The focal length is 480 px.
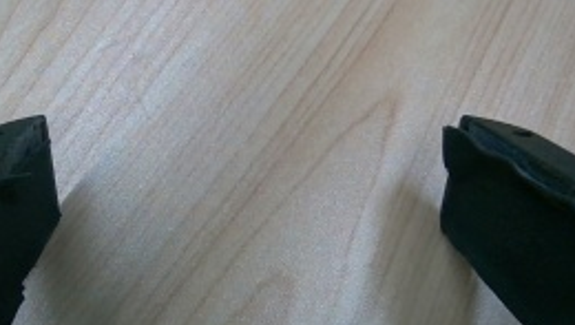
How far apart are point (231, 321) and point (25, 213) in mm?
42

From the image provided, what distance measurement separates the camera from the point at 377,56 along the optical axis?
12.0 centimetres

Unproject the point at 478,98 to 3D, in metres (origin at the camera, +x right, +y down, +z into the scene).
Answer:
(0.044, -0.015, 0.119)

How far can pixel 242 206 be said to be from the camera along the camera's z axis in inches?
3.94

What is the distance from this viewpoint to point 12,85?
4.04 inches

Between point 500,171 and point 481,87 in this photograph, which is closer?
point 500,171

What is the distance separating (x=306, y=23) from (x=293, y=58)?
11 mm

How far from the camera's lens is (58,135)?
100 mm

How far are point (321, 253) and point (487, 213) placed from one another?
1.21 inches

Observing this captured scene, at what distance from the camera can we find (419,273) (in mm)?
100

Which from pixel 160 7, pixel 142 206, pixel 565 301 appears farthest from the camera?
pixel 160 7

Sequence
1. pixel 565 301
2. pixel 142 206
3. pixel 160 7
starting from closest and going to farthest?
pixel 565 301 < pixel 142 206 < pixel 160 7

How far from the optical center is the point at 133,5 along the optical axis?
11.6cm

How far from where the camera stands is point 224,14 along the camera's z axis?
0.389ft

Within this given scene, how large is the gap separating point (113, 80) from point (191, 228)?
4.0 centimetres

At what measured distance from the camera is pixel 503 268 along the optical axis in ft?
0.28

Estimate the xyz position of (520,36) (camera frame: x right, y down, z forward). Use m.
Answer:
(0.057, -0.031, 0.128)

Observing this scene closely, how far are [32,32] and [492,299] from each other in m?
0.12

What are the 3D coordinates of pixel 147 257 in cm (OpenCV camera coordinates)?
(-2.8, 1.9, 9.3)

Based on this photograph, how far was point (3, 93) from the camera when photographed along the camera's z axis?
0.333 feet

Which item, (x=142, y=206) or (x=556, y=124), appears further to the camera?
(x=556, y=124)

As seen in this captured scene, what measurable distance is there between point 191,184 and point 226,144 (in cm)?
1.2
